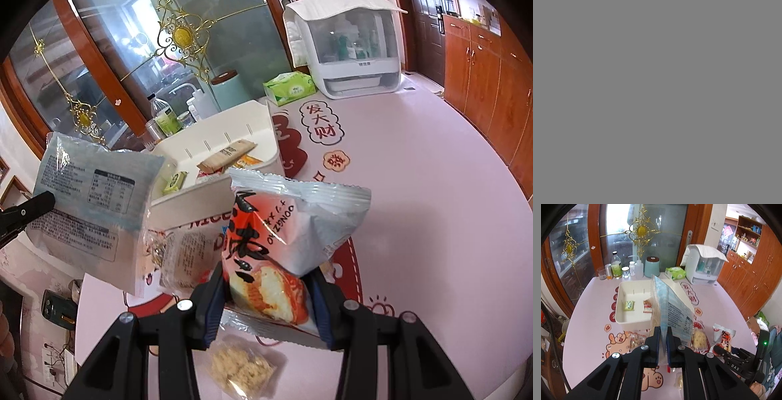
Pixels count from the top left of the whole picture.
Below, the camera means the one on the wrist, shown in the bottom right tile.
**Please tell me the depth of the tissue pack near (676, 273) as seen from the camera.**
About 62.0 centimeters

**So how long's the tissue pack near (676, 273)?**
About 15.4 centimeters

